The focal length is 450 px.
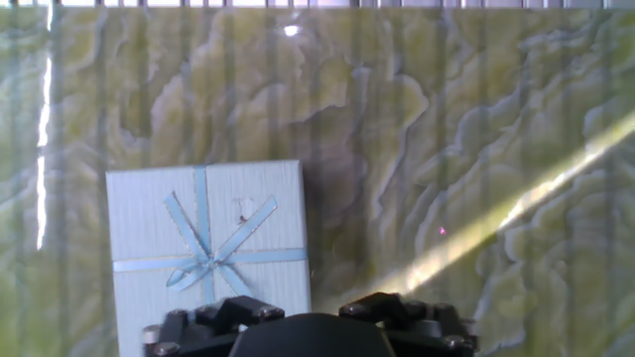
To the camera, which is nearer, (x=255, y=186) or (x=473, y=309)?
(x=255, y=186)

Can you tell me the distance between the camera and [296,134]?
41.8cm

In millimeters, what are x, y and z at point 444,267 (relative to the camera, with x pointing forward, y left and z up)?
(422, -116, -87)

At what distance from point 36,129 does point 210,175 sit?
196 millimetres

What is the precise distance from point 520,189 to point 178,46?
13.61 inches

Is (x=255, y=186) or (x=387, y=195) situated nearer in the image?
(x=255, y=186)

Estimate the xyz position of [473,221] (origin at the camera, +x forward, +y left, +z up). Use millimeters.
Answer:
(421, -144, -44)

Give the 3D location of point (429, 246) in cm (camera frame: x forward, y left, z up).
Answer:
(42.1, -10.2, -6.7)

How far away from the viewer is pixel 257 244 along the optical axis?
1.120ft

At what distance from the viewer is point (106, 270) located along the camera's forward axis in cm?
41.7

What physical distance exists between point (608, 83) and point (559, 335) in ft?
0.79

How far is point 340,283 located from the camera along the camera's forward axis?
420 mm

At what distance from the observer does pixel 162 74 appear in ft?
1.36

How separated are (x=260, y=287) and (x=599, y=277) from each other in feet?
1.05

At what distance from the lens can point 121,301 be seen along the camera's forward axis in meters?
0.34

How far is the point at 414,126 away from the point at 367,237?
11.3 centimetres

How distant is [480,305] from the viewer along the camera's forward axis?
42.3 cm

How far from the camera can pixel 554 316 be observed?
0.42 meters

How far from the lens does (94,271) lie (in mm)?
416

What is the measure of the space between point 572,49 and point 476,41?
91 mm
